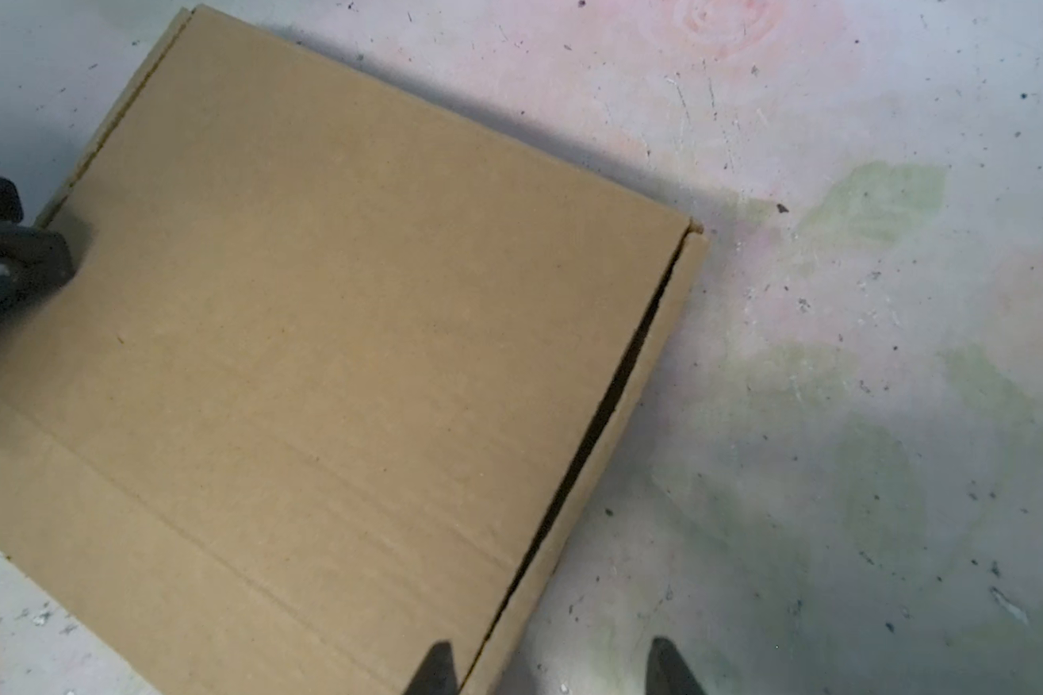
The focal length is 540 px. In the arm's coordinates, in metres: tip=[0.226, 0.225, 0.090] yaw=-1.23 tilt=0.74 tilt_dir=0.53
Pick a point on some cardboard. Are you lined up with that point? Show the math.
Cardboard: at (279, 443)
Where the gripper would land, going straight down: (582, 599)
Error right in the picture ≈ -0.081 m
Error up in the picture ≈ 0.043 m
Picture right, in the arm's axes = (cos(yaw), sin(yaw)) = (cos(-1.23), sin(-1.23)) = (0.334, -0.942)
Picture up, in the arm's axes = (-sin(yaw), cos(yaw)) = (0.942, 0.334)
Move = error right × picture right + error up × picture up = -0.081 × (0.334, -0.942) + 0.043 × (0.942, 0.334) = (0.013, 0.091) m
New position = tip + move = (0.226, 0.225) + (0.013, 0.091) = (0.239, 0.316) m
Distance to move = √(0.013² + 0.091²) = 0.092 m
Lined up (within 0.02 m)? 0.092 ≥ 0.02, so no
